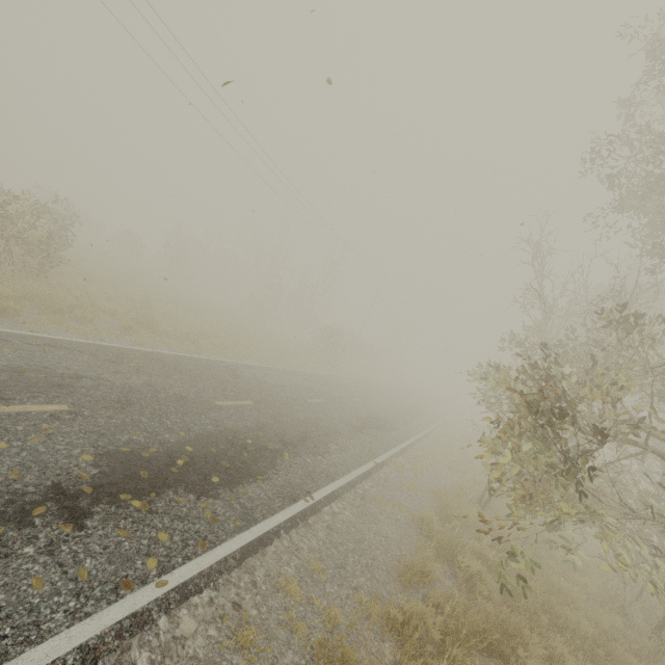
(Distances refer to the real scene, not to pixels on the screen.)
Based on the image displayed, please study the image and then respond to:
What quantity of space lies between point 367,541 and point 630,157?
11.7 meters

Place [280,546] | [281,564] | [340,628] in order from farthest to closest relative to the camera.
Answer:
[280,546]
[281,564]
[340,628]

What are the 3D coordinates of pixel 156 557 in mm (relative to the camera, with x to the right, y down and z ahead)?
(-2102, 2685, 3969)

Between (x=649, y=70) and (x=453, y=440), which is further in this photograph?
(x=453, y=440)

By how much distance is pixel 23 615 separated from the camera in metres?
2.87

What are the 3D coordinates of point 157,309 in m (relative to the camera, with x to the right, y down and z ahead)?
(-8.57, -1.14, 16.28)

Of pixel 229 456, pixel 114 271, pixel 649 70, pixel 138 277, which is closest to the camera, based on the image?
pixel 229 456

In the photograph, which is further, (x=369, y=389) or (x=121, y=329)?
(x=369, y=389)

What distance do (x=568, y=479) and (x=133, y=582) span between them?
560 centimetres

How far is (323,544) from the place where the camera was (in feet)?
19.4

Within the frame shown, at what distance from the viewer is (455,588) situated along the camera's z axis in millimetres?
6117

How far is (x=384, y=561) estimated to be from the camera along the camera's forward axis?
6.27m

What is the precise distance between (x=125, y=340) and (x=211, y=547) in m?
8.73

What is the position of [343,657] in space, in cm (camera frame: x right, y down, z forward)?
(11, 334, 342)

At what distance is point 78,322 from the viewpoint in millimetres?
10531

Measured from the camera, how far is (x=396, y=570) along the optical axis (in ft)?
20.2

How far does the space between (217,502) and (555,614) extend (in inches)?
292

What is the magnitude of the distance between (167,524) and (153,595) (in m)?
0.99

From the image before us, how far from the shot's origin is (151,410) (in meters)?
6.89

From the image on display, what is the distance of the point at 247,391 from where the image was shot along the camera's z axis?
1098cm

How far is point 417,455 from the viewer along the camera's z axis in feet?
45.8

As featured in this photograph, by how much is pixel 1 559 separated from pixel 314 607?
3608 mm

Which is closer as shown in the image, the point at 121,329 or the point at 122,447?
the point at 122,447
